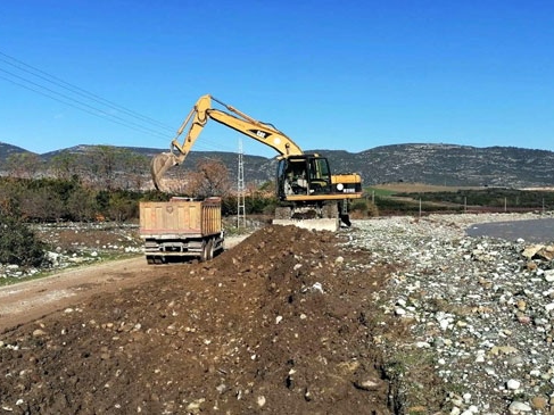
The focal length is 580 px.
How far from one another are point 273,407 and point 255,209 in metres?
43.4

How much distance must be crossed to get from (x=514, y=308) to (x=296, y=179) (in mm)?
15627

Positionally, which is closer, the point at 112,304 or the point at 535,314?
the point at 535,314

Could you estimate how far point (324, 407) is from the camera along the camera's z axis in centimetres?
637

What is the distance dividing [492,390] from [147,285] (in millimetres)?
9618

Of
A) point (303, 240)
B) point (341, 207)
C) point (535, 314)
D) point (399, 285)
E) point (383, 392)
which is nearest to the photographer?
point (383, 392)

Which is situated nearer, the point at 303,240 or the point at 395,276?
the point at 395,276

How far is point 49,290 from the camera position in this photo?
14548mm

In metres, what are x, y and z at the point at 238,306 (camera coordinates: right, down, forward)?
(-0.75, 1.93, 11.40)

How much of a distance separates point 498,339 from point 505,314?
1.07 m

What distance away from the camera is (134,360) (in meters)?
8.66

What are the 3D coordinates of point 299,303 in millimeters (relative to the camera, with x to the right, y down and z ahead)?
(386, 1620, 9916)

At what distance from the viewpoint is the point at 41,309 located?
481 inches

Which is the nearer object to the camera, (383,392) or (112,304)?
(383,392)

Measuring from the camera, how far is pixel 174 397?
7.45 metres

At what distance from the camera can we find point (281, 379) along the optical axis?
23.7ft

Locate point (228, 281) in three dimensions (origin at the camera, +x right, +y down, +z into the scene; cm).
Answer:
(-115, 174, 1375)

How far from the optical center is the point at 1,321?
37.1 feet

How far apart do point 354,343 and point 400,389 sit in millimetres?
1598

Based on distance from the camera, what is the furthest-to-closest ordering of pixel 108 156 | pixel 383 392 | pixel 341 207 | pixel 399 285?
pixel 108 156 → pixel 341 207 → pixel 399 285 → pixel 383 392

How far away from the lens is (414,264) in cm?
1246

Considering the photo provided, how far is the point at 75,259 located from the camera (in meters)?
21.0

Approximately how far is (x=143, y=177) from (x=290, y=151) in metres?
51.0
